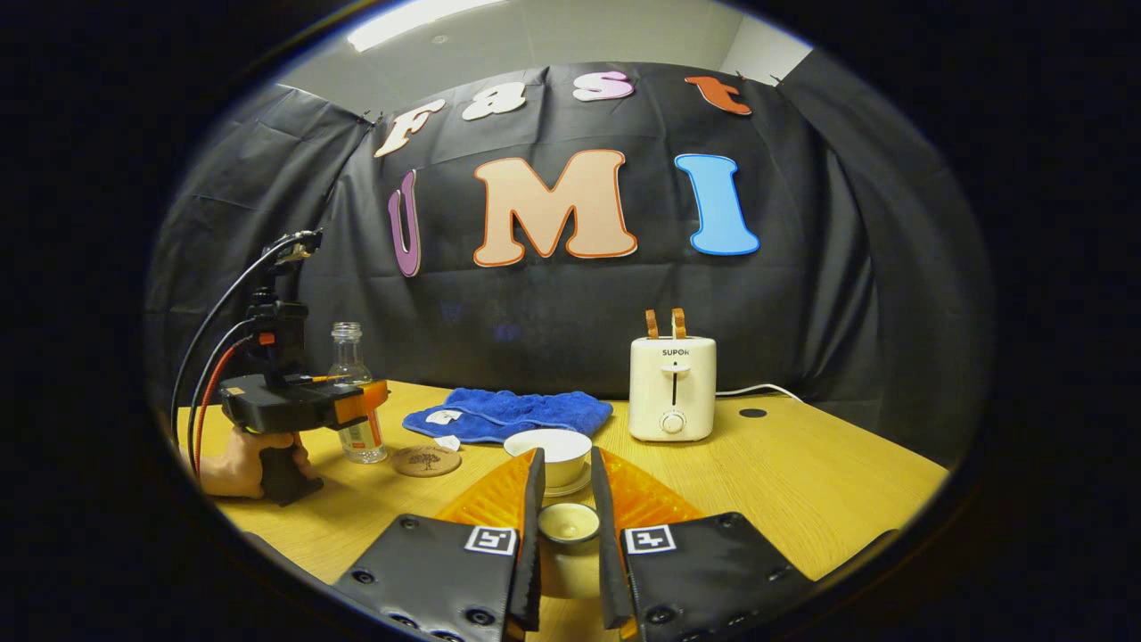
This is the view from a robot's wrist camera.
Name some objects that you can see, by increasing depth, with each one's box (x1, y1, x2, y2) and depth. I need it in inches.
- white bowl: [504, 428, 592, 488], 11.0 in
- round wooden coaster: [393, 445, 462, 477], 12.0 in
- white toaster: [628, 337, 717, 441], 14.4 in
- blue towel: [403, 388, 613, 443], 18.1 in
- decorative wall letter: [675, 154, 760, 255], 21.2 in
- decorative wall letter: [473, 150, 637, 267], 23.0 in
- decorative wall letter: [388, 170, 421, 276], 25.8 in

